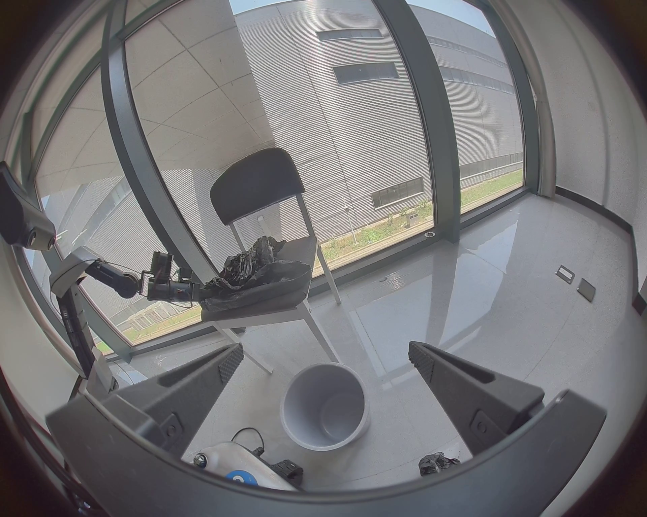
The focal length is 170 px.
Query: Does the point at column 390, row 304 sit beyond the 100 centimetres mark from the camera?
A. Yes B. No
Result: B. No
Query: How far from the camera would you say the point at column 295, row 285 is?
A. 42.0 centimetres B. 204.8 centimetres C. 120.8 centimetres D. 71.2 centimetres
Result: A. 42.0 centimetres
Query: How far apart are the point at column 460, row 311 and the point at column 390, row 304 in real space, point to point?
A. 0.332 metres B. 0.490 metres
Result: A. 0.332 metres
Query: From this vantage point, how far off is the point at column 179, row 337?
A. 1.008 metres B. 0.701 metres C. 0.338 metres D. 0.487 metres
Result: A. 1.008 metres
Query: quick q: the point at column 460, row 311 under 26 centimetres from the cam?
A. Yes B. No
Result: B. No
